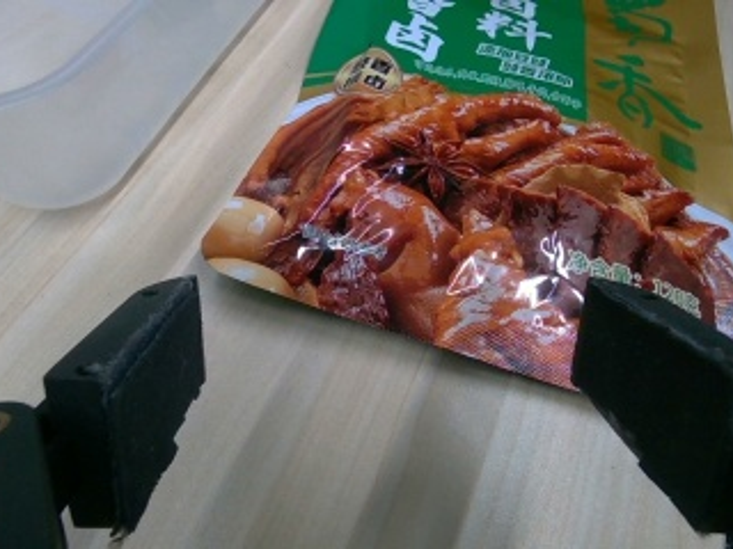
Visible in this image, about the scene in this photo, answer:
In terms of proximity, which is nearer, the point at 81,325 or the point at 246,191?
the point at 81,325

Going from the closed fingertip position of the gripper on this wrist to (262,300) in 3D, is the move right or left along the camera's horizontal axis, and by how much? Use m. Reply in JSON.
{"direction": "left", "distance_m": 0.035}

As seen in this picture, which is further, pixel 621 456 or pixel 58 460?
pixel 621 456

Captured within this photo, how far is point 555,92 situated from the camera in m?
0.181

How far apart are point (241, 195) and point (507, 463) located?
10.8 cm

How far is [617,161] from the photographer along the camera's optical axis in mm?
167

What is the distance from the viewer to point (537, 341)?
139mm

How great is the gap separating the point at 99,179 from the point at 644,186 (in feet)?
0.561

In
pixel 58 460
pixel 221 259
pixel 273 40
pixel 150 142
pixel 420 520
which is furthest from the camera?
pixel 273 40

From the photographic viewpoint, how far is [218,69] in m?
0.186

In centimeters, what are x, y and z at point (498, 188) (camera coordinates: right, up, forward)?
(4.0, 2.6, 15.4)

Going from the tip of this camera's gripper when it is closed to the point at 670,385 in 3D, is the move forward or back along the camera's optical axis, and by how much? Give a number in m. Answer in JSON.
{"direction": "back", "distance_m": 0.039}

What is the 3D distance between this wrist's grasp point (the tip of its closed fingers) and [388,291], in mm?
26

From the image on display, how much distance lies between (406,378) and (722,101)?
17.7 cm

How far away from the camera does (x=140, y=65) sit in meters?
0.133

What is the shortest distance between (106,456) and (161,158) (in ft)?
0.407

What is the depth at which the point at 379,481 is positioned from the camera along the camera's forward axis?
0.124m

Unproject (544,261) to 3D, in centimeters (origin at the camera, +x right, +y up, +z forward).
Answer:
(5.1, 0.4, 14.6)

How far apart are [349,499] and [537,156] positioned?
4.67 inches

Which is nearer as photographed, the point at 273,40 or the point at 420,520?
the point at 420,520

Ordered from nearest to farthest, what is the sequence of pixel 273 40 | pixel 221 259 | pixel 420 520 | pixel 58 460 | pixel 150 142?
pixel 58 460 < pixel 420 520 < pixel 221 259 < pixel 150 142 < pixel 273 40

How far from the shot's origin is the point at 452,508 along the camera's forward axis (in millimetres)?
123

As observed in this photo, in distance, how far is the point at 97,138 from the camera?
131 millimetres

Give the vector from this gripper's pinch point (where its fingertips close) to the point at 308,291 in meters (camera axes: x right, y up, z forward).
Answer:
(-0.021, 0.003, 0.025)

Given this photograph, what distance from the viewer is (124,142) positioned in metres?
0.143

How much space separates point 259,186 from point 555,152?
96mm

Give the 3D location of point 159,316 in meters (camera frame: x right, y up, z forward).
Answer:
(-0.032, -0.007, 0.076)
